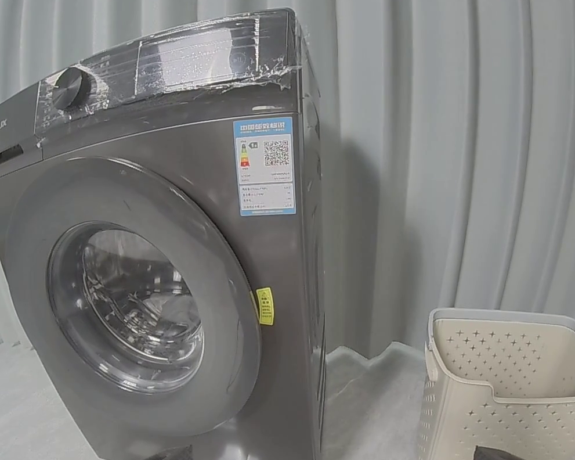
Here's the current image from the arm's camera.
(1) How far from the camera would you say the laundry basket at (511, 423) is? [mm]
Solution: The camera is separated from the laundry basket at (511, 423) by 356 mm.
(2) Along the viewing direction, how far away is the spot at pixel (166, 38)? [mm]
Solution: The depth of the spot at pixel (166, 38) is 337 mm.
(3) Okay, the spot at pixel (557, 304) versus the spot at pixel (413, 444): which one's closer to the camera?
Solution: Of the spot at pixel (557, 304) and the spot at pixel (413, 444), the lower depth value goes to the spot at pixel (413, 444).
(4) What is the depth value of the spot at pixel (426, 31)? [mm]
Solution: The spot at pixel (426, 31) appears at a camera distance of 744 mm.
